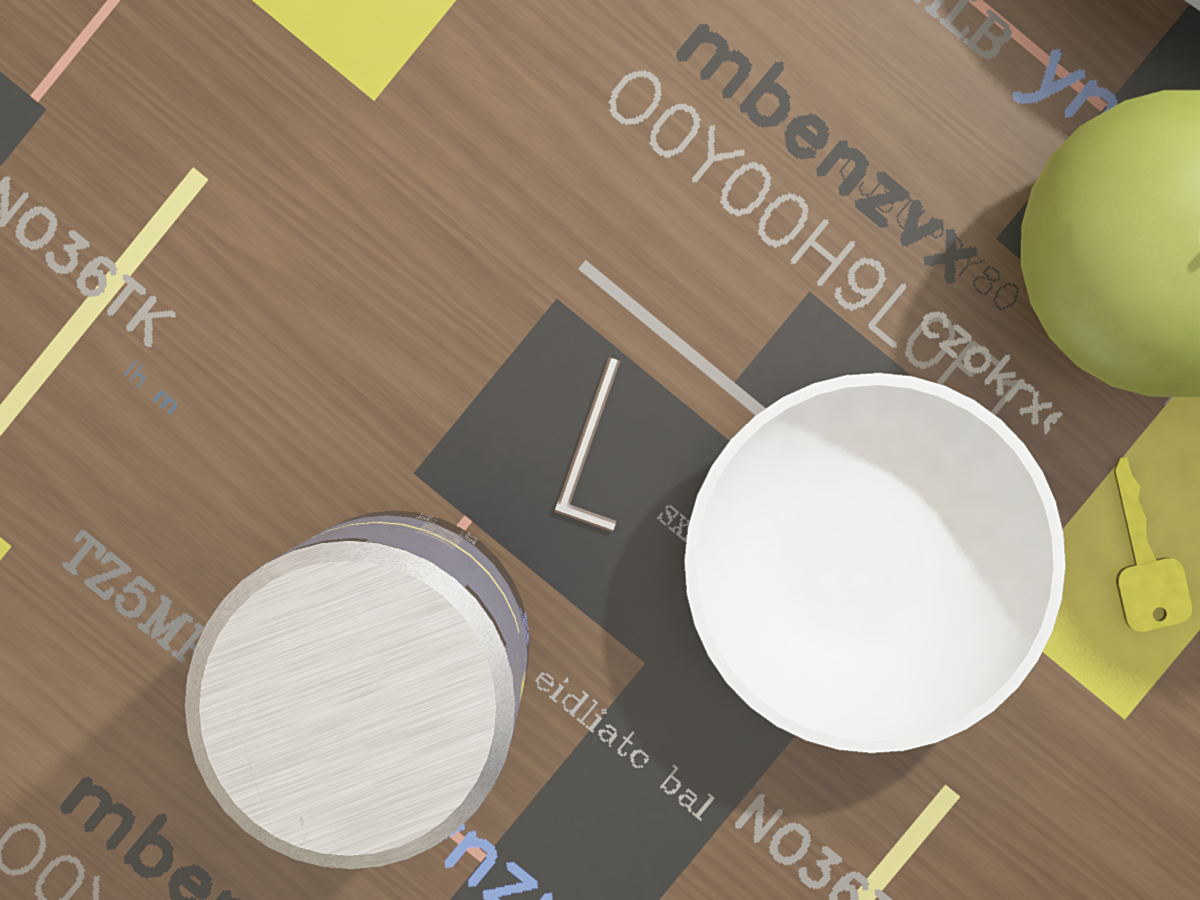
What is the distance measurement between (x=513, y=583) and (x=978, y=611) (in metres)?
0.128

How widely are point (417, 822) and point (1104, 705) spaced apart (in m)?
0.213

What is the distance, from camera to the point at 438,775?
0.436 m

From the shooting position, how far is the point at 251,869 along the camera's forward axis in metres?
0.548

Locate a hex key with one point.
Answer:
(583, 452)

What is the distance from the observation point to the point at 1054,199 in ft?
1.610

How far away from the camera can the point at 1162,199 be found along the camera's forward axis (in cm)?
47.1

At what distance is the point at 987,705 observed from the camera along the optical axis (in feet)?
1.692

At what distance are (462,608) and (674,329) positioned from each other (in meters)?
0.137

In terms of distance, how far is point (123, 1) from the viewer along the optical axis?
1.767ft

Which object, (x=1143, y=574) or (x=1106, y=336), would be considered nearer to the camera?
(x=1106, y=336)

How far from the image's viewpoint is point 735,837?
21.56 inches

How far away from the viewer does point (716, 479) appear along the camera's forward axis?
1.684 feet

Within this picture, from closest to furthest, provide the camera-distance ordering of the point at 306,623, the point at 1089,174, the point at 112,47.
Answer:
1. the point at 306,623
2. the point at 1089,174
3. the point at 112,47

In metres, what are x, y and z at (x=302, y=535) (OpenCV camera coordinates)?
(-0.083, 0.024, 0.544)

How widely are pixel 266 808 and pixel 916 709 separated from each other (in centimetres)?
18.5

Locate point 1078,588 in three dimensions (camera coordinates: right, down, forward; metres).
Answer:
(0.133, 0.039, 0.546)

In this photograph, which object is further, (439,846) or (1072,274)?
(439,846)
